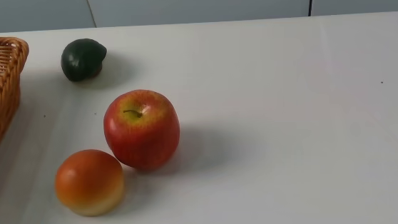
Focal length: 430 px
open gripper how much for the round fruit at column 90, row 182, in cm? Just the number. 6.5
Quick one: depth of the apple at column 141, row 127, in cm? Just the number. 43.6
